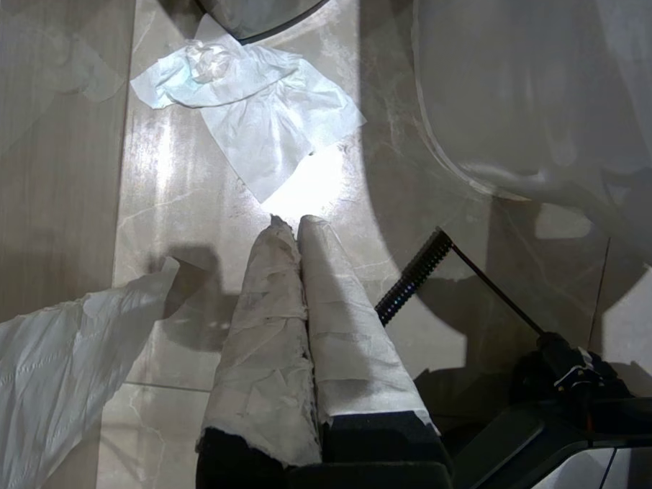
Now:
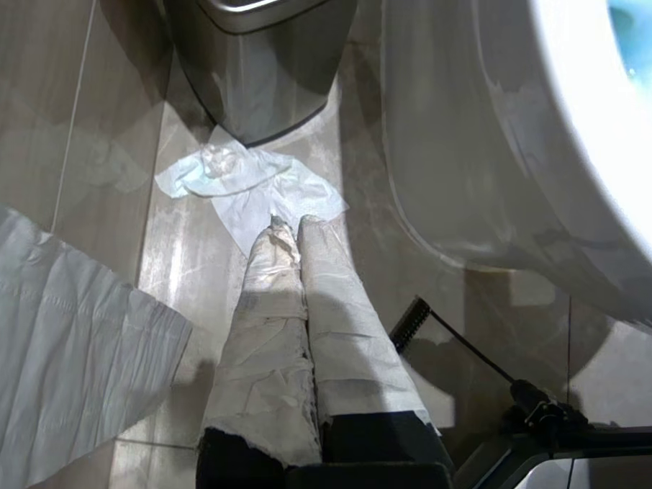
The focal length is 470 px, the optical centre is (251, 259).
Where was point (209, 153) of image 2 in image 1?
[196, 51]
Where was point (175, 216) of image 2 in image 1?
[158, 131]
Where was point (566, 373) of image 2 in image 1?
[593, 312]
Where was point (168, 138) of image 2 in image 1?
[145, 29]
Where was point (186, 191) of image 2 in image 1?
[170, 100]
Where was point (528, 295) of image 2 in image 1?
[562, 227]
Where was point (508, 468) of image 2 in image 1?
[539, 451]
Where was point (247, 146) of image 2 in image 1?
[243, 42]
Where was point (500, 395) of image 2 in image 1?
[519, 336]
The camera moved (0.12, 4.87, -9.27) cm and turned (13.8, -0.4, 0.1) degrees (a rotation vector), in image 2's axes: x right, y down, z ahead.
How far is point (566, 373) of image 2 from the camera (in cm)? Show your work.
Match in image 1: (593, 312)
Lens distortion: small
Without the rotation = (593, 312) rotated by (-13.8, 0.4, -0.1) degrees = (619, 432)
Disparity in y = 432 - 373 = 59 px
Pixels from centre = 432 - 259 = 173 px
Depth = (focal length * move down - pixels from centre * move ahead) / disparity = (470 * 4.87 - 173 * (-9.27)) / 59 = (2288.9 - (-1603.71)) / 59 = 3892.61 / 59 = 66.0 cm
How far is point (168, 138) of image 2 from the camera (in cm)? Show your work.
Match in image 1: (145, 29)
Lens distortion: small
Without the rotation = (145, 29) rotated by (-13.8, 0.4, -0.1) degrees = (157, 157)
Disparity in y = 157 - 138 = 19 px
Pixels from centre = 157 - 259 = -102 px
Depth = (focal length * move down - pixels from centre * move ahead) / disparity = (470 * 4.87 - (-102) * (-9.27)) / 19 = (2288.9 - 945.54) / 19 = 1343.36 / 19 = 70.7 cm
